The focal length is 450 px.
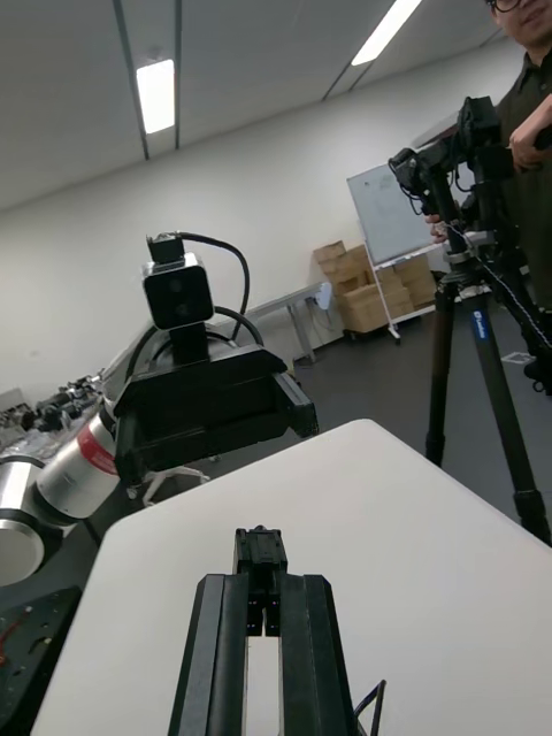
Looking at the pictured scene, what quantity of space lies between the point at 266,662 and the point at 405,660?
0.571ft

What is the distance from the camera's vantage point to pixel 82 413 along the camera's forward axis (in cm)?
324.7

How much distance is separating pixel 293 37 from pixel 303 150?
1.355m

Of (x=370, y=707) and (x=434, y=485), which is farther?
(x=434, y=485)

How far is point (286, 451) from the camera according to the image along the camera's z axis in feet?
3.877

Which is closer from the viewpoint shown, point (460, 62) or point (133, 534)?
point (133, 534)

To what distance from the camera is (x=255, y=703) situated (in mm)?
514

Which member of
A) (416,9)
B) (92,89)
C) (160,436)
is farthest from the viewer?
(416,9)

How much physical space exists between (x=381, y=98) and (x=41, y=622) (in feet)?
18.447

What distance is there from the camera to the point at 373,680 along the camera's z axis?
0.490m

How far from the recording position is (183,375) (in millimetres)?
296

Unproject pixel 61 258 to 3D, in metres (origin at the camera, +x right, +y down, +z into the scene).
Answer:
(-2.125, -1.136, 4.591)

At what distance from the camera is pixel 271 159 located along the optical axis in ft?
15.940

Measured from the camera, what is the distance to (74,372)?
4.686 metres

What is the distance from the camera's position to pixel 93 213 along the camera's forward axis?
181.86 inches

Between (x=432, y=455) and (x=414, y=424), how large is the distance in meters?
1.614

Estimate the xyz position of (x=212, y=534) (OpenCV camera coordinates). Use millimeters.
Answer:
(-117, 337, 921)
